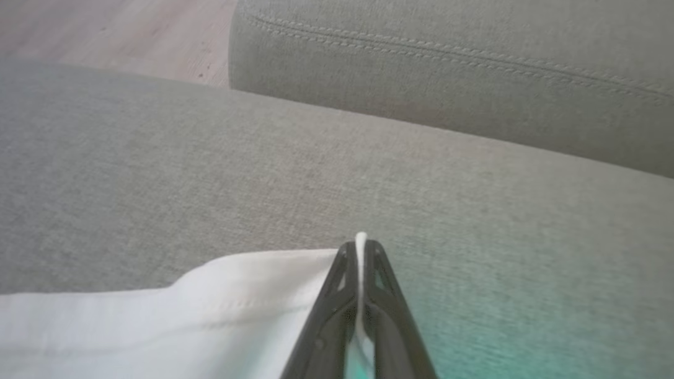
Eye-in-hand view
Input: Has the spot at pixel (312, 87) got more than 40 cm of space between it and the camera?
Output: no
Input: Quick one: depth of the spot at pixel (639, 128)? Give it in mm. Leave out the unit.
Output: 190
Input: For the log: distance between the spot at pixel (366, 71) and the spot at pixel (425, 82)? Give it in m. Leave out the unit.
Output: 0.047
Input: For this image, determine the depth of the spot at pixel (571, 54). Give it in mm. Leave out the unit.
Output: 208
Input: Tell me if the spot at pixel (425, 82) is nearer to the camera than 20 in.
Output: yes
